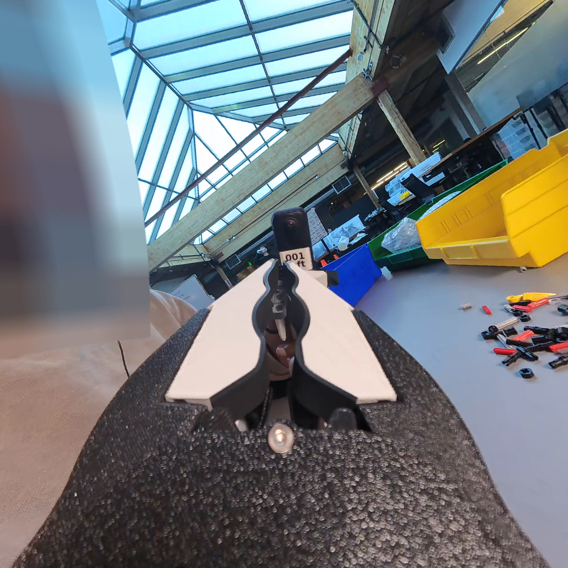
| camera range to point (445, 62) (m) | 4.5 |
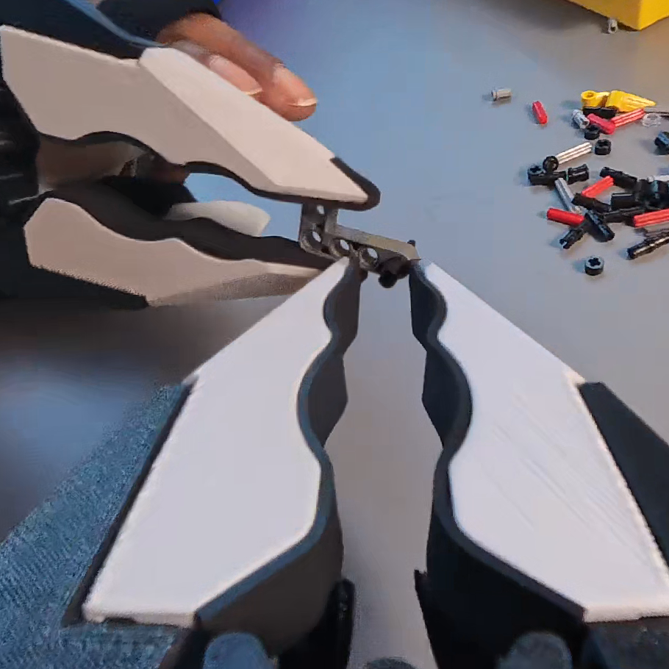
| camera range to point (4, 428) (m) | 0.3 |
